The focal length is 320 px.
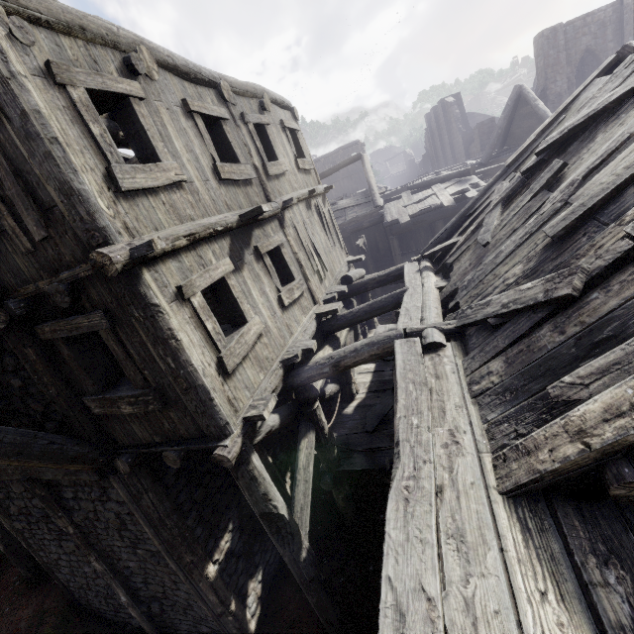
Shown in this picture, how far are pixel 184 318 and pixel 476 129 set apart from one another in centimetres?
2852

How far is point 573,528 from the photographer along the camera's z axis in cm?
221

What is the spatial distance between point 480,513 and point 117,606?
963cm

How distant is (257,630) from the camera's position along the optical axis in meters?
6.77

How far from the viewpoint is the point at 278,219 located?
767 cm

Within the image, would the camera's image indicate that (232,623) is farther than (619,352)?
Yes

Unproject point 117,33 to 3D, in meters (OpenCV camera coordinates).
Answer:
(-2.81, -4.00, 4.46)

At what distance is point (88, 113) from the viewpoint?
3779 millimetres

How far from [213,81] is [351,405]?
8.37 m

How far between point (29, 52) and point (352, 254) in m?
16.6

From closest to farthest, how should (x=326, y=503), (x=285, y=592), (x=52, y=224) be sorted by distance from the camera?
(x=52, y=224)
(x=285, y=592)
(x=326, y=503)

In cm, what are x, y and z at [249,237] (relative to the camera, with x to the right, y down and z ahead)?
(-136, -160, 634)

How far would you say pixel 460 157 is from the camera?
3219 cm

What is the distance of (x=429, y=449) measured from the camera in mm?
3092

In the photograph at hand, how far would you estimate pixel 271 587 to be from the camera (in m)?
7.52

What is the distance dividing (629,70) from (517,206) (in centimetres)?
266

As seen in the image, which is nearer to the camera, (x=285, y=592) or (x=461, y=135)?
(x=285, y=592)

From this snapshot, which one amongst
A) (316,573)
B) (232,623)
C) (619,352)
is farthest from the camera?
(232,623)

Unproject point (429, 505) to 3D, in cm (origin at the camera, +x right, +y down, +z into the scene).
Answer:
(93, 156, 262)

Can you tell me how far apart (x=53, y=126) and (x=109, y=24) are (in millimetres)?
2303

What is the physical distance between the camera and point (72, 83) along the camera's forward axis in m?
3.69

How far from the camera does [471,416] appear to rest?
338 centimetres

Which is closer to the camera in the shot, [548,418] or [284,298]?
[548,418]
